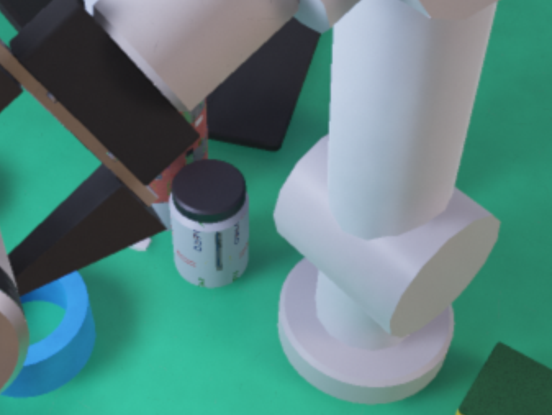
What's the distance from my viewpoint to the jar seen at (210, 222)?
about 63.9 centimeters
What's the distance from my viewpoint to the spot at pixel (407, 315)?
about 55.3 centimeters
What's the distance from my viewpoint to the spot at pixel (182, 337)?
about 67.6 centimeters
